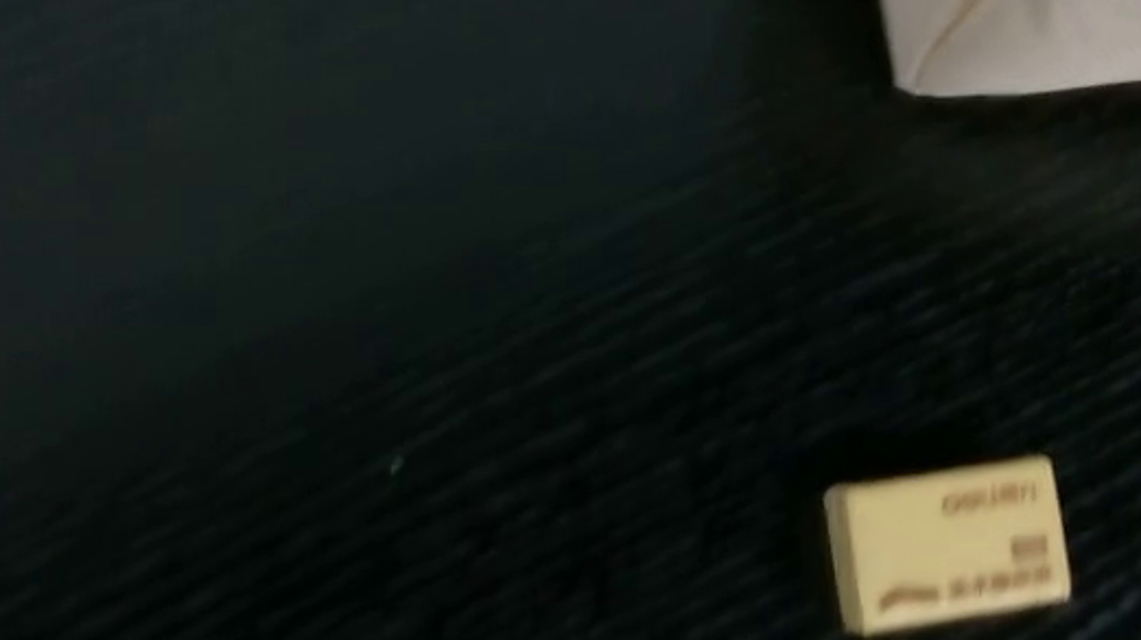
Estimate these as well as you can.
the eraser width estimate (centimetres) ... 2.3
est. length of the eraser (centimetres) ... 3.5
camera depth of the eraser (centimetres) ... 20.3
